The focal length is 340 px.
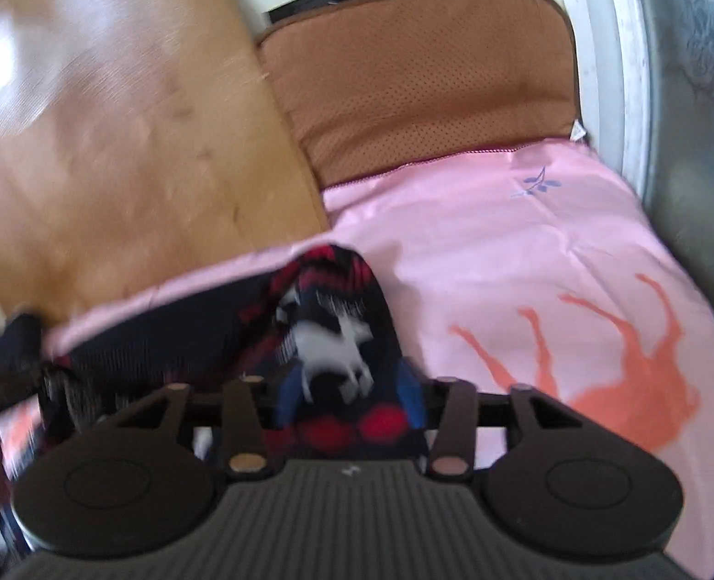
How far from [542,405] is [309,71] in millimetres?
331

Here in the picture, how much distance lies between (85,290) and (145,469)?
0.612 metres

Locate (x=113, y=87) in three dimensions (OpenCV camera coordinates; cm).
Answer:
(-29.6, -24.7, 28.5)

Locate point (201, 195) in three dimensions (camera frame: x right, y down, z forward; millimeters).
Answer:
(-178, -108, 356)

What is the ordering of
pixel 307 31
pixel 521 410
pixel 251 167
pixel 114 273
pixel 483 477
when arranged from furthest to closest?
pixel 114 273, pixel 251 167, pixel 307 31, pixel 521 410, pixel 483 477

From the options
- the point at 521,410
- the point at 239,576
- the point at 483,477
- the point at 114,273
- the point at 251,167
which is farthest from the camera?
the point at 114,273

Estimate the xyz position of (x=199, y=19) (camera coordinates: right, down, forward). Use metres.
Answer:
(-0.162, -0.279, 0.243)

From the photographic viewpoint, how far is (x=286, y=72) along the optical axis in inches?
11.13

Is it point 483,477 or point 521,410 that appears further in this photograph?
point 521,410

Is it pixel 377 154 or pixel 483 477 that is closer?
pixel 483 477

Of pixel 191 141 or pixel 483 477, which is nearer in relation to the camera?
pixel 483 477

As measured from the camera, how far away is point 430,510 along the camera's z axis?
45 millimetres

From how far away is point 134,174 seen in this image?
35.1cm

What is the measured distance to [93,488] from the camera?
0.040 meters

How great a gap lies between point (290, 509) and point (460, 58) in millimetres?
385

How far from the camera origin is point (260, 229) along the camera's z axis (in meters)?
0.365

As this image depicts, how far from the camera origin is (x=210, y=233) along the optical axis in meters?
0.380

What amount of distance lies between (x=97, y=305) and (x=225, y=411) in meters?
0.562

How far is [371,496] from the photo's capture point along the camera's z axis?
0.049 m

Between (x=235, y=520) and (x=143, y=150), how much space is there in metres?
0.427

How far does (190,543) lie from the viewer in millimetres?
35

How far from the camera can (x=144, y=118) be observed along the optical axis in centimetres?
31.0

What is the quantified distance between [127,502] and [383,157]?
37.1cm
